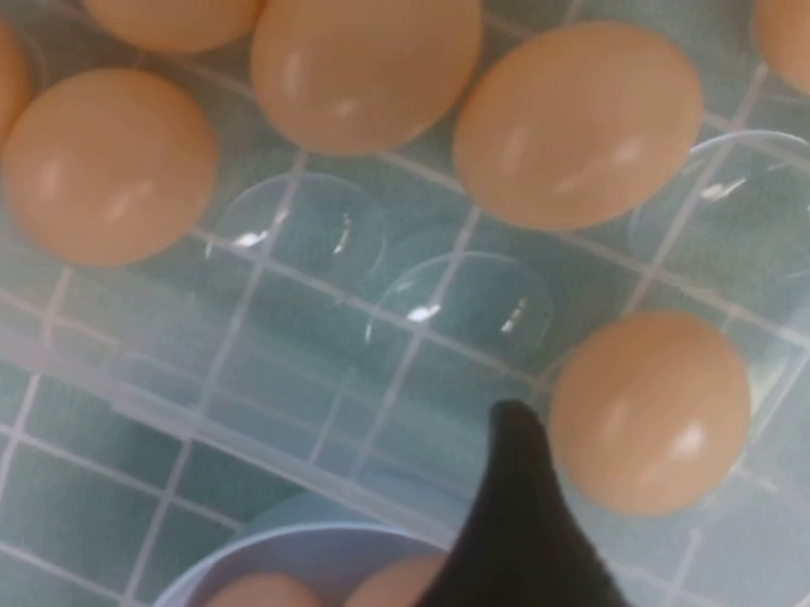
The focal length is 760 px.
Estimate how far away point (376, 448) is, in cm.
22.0
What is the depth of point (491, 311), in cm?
20.6
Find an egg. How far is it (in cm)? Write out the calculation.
Position in the image: (577, 127)
Edges: (463, 183), (693, 68)
Apparent span = sqrt((693 - 463)^2 + (183 - 68)^2) = 257 px
True span ≈ 5.1 cm
Depth = focal length * true span / apparent span = 760 * 5.1 / 257 = 15.1 cm
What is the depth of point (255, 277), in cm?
21.1
